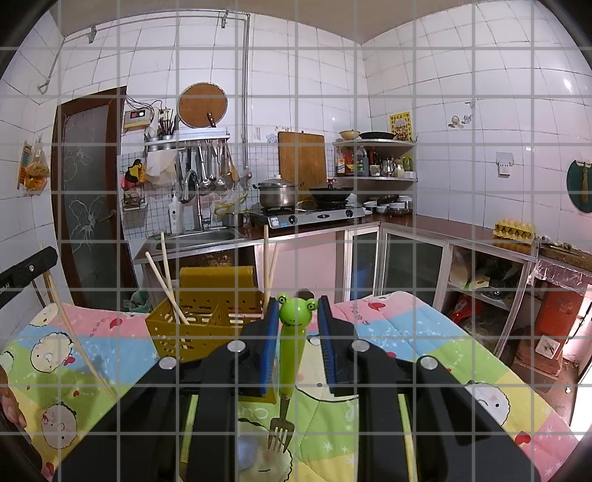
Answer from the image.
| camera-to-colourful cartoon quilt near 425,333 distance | 0.33m |
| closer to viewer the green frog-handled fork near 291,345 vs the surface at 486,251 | the green frog-handled fork near 291,345 |
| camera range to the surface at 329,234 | 1.43m |
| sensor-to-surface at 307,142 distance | 1.77m |
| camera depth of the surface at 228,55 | 1.29m |
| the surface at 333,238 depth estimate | 1.44m |
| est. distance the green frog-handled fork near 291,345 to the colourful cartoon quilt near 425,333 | 0.33m |
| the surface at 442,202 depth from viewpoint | 1.59m |
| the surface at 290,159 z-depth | 1.72m |
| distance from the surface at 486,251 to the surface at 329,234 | 0.96m |
